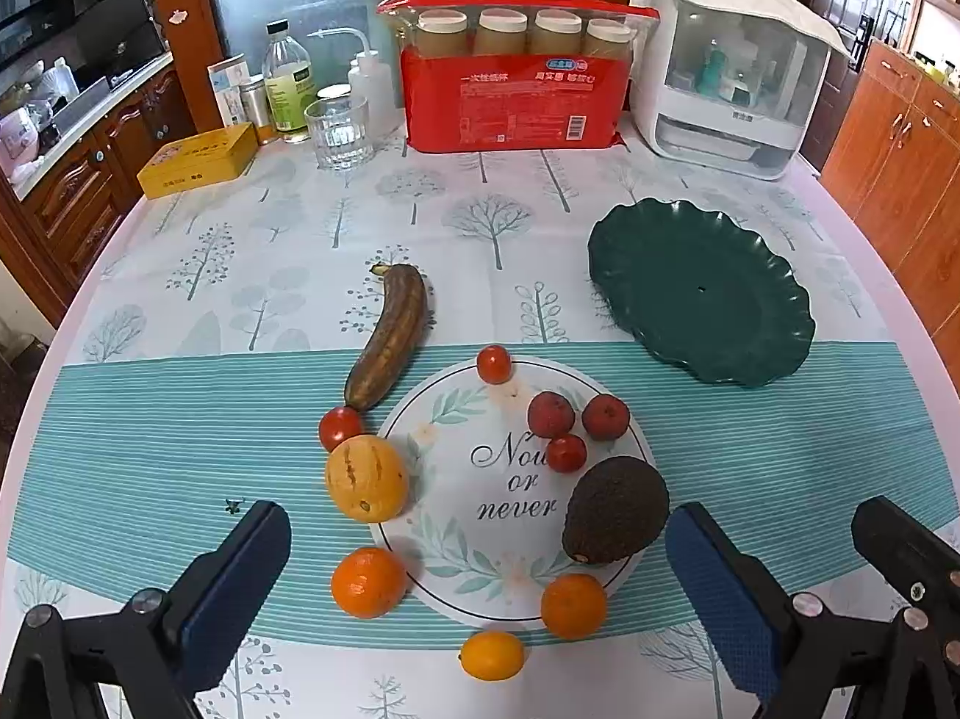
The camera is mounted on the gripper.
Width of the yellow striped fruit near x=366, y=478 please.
54 mm
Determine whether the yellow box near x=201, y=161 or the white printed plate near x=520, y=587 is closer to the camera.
The white printed plate
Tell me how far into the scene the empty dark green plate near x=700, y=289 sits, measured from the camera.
399 mm
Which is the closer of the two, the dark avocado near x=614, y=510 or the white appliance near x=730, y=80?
The dark avocado
